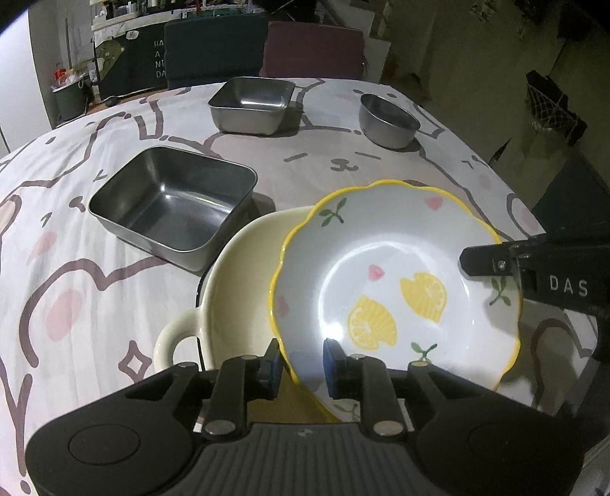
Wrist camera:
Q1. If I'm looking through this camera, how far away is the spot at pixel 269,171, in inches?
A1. 12.0 inches

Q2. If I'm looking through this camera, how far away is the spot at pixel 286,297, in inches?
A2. 6.2 inches

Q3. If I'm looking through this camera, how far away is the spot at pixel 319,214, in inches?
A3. 6.6 inches

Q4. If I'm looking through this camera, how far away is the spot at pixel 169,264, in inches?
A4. 8.9 inches

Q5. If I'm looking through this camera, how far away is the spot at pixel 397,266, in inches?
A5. 7.1 inches

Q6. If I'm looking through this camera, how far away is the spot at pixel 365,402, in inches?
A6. 2.8 inches

